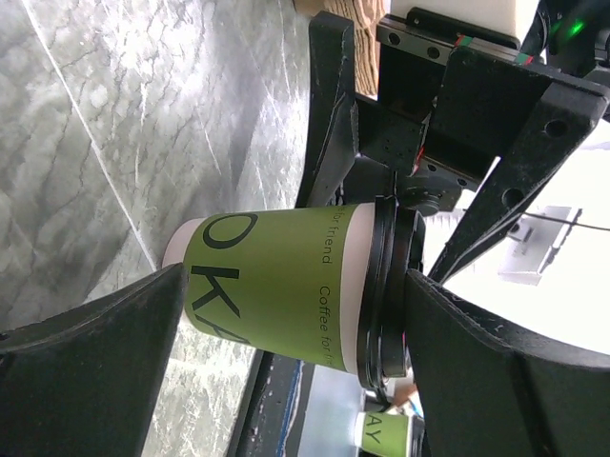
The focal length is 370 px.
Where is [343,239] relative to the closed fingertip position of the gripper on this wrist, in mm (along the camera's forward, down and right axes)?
(1, -14, 22)

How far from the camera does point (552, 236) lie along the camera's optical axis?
659 millimetres

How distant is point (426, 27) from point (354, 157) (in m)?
0.09

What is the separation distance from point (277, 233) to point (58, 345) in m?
0.10

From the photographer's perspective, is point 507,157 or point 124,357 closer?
point 124,357

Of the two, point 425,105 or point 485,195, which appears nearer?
point 485,195

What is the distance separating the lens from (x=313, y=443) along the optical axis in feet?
1.43

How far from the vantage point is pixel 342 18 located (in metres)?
0.17

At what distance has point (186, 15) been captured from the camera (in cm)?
19.6

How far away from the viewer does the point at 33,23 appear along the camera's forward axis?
0.404 feet

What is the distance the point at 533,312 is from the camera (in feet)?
3.57

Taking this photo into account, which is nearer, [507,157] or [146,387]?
[146,387]

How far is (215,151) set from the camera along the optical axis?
0.748 ft

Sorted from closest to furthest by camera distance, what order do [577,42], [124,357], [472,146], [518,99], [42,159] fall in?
[124,357] < [42,159] < [518,99] < [472,146] < [577,42]

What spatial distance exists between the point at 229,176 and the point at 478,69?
0.507 ft

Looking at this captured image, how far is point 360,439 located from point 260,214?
0.66m

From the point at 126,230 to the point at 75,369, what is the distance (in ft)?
0.32

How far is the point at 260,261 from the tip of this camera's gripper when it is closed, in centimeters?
1.8

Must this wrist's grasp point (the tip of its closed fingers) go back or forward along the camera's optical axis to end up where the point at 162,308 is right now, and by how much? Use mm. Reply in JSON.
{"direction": "back", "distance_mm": 25}

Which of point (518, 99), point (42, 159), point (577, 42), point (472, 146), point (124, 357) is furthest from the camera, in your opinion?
point (577, 42)

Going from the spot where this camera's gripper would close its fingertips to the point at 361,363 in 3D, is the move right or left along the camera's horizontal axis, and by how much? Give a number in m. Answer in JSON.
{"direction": "right", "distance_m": 0.028}

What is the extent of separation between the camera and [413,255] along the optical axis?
161 mm

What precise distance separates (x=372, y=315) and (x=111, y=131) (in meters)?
0.13

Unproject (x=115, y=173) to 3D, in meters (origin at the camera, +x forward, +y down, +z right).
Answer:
(0.157, -0.024, -0.080)

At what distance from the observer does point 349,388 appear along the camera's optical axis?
2.061ft

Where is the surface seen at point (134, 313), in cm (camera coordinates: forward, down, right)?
(10.4, 2.3, -4.7)

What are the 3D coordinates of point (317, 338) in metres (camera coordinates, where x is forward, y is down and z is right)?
(0.151, 0.043, 0.006)
